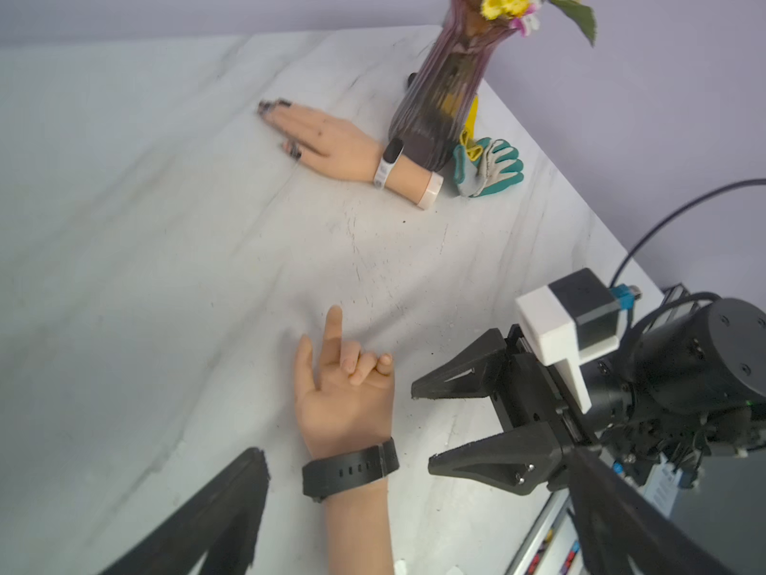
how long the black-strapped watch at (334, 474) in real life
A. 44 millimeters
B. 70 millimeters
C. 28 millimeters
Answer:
B.
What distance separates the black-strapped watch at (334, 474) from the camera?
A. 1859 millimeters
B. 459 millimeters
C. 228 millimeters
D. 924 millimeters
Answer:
C.
